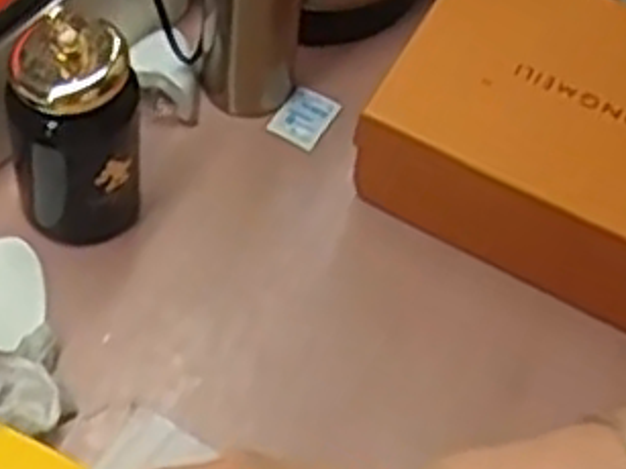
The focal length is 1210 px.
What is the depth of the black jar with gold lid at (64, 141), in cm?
73.0
